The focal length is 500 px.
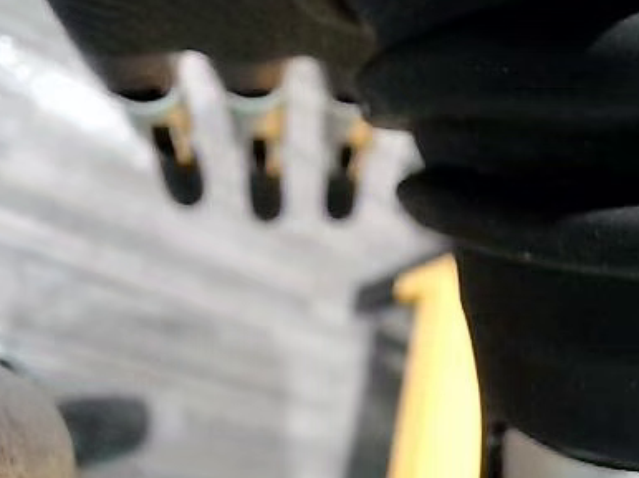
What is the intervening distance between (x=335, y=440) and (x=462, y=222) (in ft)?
1.911

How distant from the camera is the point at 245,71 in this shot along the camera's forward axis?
12.3cm

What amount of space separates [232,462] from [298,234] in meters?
0.295

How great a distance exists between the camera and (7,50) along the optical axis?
0.546 m

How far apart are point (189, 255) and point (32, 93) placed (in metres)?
0.237

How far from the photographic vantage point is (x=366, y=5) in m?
0.067

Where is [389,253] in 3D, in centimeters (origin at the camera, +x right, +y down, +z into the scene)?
(10.0, 2.4, 72.2)

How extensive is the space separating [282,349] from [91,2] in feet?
1.725

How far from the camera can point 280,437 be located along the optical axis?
1.812ft

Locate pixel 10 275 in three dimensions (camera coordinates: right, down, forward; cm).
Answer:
(-30.4, 3.6, 47.1)

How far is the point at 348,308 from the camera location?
0.657m

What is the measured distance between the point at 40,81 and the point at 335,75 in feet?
1.784

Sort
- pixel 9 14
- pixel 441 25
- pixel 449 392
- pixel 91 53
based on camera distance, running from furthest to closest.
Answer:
pixel 9 14 → pixel 449 392 → pixel 91 53 → pixel 441 25

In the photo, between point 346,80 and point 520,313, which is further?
point 346,80

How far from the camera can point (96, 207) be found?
537mm

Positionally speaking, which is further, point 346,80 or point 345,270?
point 345,270

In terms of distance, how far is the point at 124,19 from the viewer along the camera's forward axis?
99mm

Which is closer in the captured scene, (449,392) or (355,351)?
(449,392)

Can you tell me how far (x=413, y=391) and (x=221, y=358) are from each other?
0.215m

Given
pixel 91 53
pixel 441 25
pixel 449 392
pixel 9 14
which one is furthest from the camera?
pixel 9 14

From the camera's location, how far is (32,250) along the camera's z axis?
48.9 centimetres

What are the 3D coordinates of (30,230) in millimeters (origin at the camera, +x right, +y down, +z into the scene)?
(-294, -8, 495)

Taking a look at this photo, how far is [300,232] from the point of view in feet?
2.156
